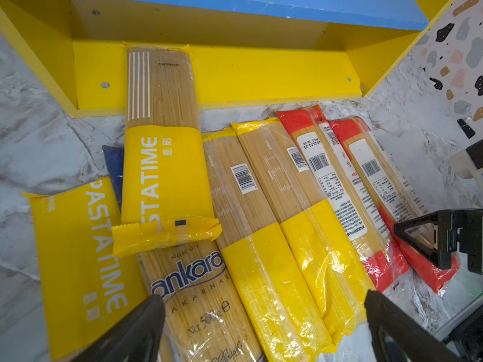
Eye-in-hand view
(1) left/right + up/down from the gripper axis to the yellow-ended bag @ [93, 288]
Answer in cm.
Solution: 15.5 centimetres left, 6.8 centimetres down.
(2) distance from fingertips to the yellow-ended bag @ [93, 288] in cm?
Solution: ~18.3 centimetres.
